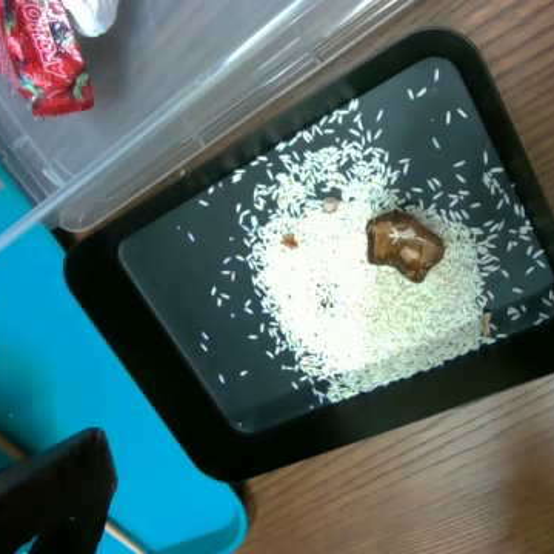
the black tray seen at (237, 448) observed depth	36.0 centimetres
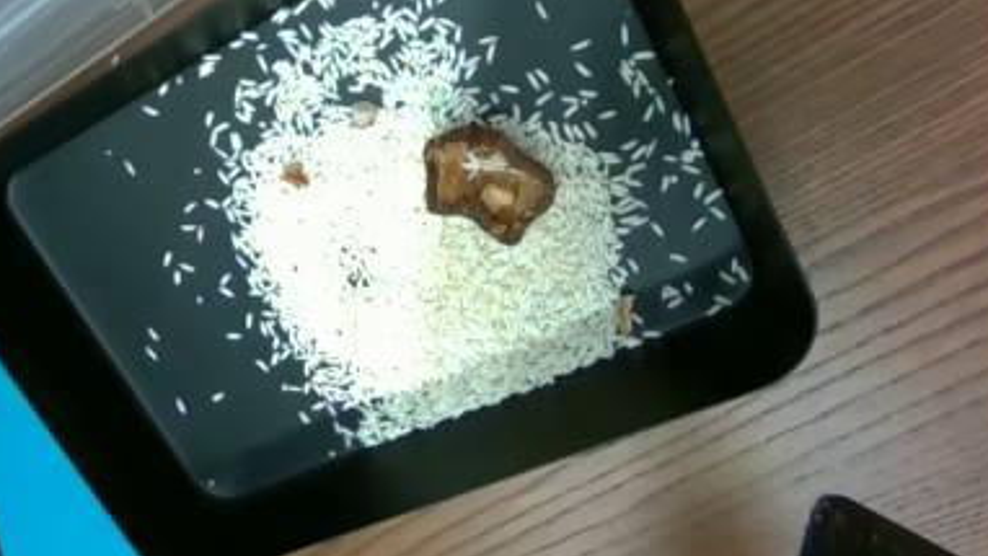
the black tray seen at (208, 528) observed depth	35.8 centimetres
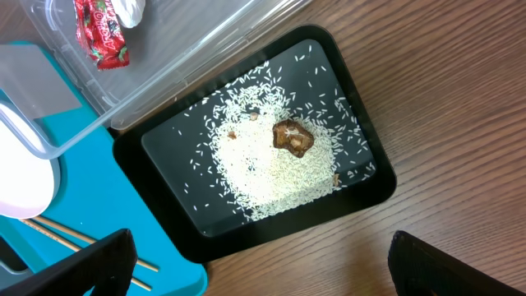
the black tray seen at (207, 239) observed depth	36.7 centimetres
